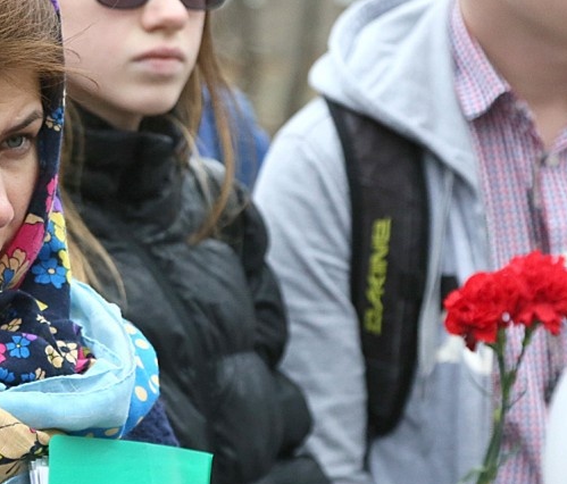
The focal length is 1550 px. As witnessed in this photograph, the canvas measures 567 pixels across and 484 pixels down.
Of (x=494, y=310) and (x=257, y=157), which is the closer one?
(x=494, y=310)

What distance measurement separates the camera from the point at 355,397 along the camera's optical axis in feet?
9.46

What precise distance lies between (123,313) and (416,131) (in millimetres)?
742

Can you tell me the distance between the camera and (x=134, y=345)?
2121mm

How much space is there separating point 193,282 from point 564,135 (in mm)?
859

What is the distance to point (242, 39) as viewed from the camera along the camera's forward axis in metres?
12.1

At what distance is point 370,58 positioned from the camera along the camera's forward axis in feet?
10.1

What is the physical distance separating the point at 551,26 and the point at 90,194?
0.98 meters

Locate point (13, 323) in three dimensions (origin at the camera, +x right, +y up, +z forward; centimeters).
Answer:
(-35, -10, 196)

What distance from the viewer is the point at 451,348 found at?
9.32ft

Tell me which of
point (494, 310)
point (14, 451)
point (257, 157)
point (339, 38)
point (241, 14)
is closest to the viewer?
point (14, 451)

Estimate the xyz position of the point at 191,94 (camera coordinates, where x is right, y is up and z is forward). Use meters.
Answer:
(-0.17, 0.28, 2.89)

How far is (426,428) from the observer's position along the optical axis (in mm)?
2886

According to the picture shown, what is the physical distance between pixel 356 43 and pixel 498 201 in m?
0.47

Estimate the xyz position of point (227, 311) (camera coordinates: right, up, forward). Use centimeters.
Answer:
(-9, -12, 259)

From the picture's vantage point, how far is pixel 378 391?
9.46 ft

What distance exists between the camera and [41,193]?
6.52ft

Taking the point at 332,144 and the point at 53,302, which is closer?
the point at 53,302

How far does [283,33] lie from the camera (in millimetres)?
24647

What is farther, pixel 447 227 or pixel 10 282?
pixel 447 227

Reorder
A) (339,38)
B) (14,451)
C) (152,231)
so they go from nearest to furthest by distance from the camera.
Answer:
1. (14,451)
2. (152,231)
3. (339,38)

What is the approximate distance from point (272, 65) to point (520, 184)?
1769cm

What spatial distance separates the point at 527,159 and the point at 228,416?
0.84 metres
